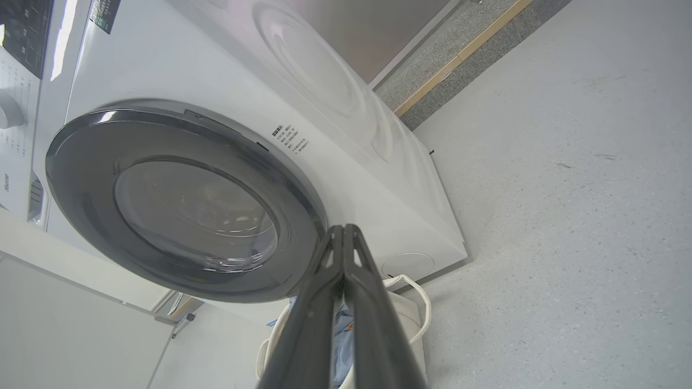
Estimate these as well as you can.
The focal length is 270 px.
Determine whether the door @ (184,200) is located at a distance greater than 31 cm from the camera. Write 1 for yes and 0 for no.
1
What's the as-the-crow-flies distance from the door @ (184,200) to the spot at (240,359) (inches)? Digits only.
39.5
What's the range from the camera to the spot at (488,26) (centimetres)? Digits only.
86.1
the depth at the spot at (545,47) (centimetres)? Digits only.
78.3
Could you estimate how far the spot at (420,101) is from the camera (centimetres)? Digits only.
100.8
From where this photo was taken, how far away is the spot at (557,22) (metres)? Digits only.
0.796
